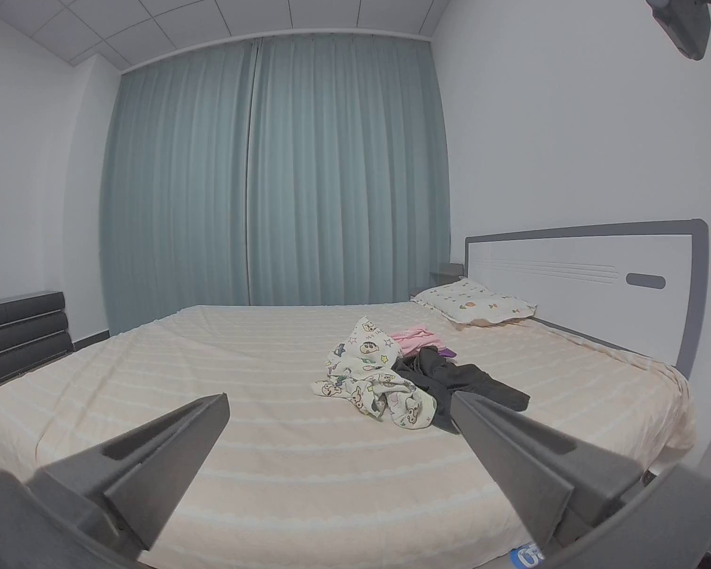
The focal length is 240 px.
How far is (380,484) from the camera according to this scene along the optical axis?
31.1 centimetres

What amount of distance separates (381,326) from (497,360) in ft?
1.790

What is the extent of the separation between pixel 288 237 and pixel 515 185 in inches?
62.68

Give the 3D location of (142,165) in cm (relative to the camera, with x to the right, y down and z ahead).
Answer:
(-194.9, -110.1, 160.8)

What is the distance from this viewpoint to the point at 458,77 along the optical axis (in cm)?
148.7

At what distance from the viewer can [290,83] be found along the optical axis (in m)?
1.686

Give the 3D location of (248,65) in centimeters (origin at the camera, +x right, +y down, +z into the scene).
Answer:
(-93.8, -200.3, 160.6)

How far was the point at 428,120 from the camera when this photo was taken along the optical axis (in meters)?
1.858

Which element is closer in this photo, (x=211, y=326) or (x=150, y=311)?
(x=211, y=326)

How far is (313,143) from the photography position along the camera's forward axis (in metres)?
1.784

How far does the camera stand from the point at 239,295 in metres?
1.861

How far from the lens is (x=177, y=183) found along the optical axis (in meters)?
1.686

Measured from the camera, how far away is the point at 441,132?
6.168ft

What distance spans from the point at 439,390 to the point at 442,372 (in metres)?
0.085

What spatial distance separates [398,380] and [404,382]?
0.047 ft

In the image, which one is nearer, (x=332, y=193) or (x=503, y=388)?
(x=503, y=388)

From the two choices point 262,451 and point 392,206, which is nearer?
point 262,451

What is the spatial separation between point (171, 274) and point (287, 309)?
4.010 feet

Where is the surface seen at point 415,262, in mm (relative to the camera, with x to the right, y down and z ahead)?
(506, -178, 2021)

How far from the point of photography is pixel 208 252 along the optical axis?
1.797 metres

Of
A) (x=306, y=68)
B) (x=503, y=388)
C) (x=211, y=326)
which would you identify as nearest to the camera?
(x=503, y=388)

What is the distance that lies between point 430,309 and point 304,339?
2.603ft

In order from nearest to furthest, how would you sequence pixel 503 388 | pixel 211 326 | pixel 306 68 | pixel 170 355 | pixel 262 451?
pixel 262 451, pixel 503 388, pixel 170 355, pixel 211 326, pixel 306 68
